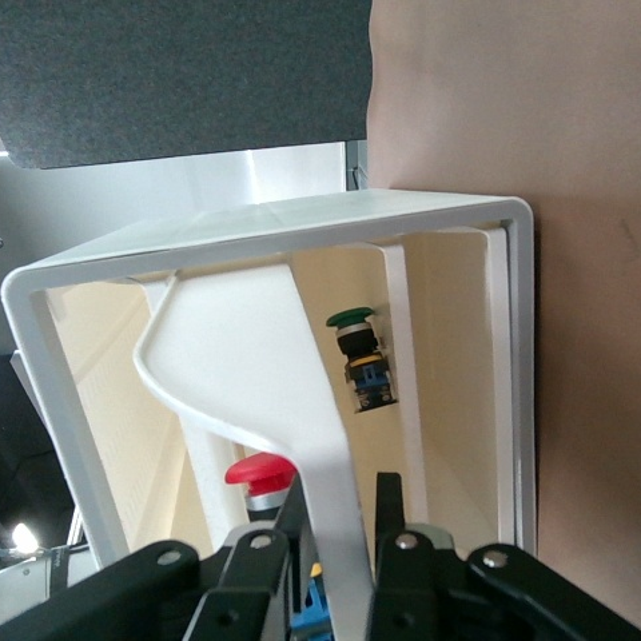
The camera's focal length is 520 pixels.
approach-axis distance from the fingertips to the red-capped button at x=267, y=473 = 2.2cm
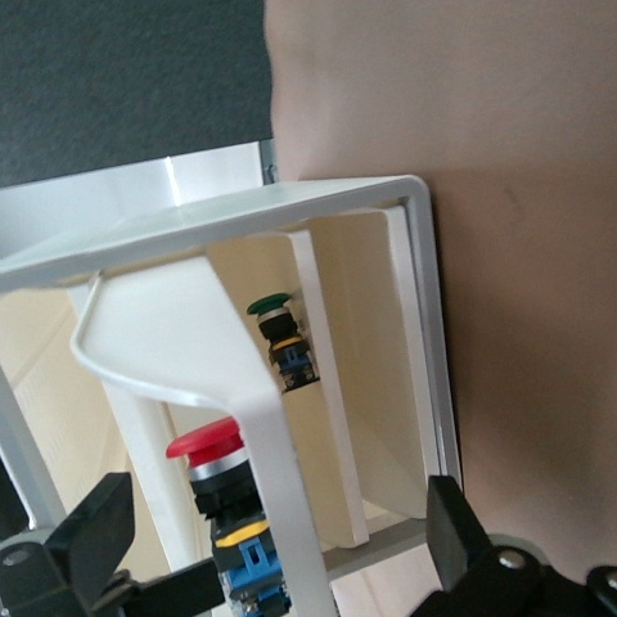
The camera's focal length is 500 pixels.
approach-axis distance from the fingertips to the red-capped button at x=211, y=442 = 3.0cm
